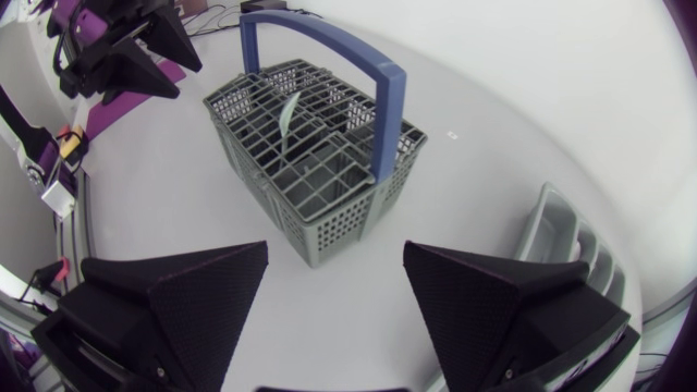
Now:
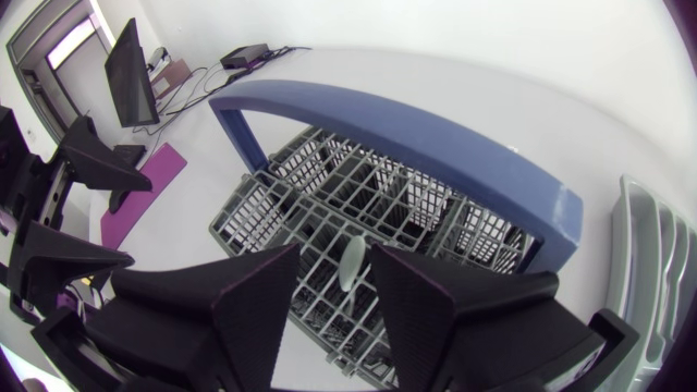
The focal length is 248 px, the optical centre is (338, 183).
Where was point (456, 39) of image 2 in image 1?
[444, 46]
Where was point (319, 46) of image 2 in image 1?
[330, 17]
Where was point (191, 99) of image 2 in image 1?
[203, 29]
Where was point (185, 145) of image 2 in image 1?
hidden
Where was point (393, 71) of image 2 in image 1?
hidden
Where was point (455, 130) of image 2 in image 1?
[344, 35]
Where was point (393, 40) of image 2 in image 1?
[392, 32]
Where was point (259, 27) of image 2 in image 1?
out of view
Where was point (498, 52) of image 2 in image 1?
[475, 67]
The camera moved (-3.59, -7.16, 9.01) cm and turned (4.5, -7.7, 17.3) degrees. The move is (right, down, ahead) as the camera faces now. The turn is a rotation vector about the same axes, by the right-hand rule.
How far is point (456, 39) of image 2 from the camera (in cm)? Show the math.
Match in image 1: (444, 46)
Lens distortion: too large to triangulate
Depth by eye ≈ 47.3 cm
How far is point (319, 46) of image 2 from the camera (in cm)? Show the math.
Match in image 1: (330, 17)
Lens distortion: too large to triangulate
Depth by eye ≈ 76.3 cm
